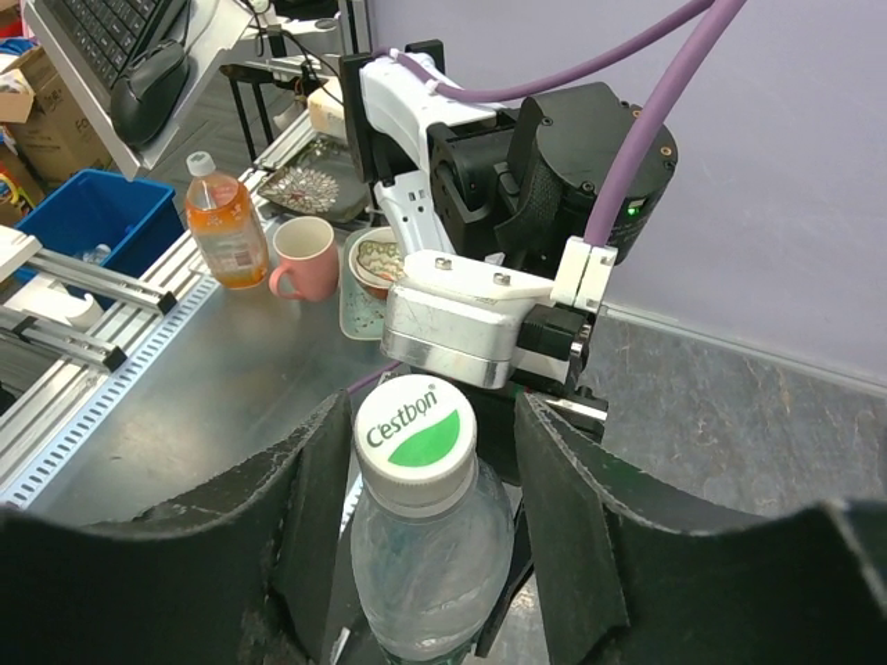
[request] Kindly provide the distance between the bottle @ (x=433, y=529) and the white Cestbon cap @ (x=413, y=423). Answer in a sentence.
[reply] The direct distance between the bottle @ (x=433, y=529) and the white Cestbon cap @ (x=413, y=423) works out to 0.031 m.
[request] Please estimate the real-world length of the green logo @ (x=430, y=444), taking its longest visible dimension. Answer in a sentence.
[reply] Judging from the image, the green logo @ (x=430, y=444) is about 0.018 m long.
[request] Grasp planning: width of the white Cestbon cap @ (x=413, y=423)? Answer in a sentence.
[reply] The breadth of the white Cestbon cap @ (x=413, y=423) is about 0.029 m.
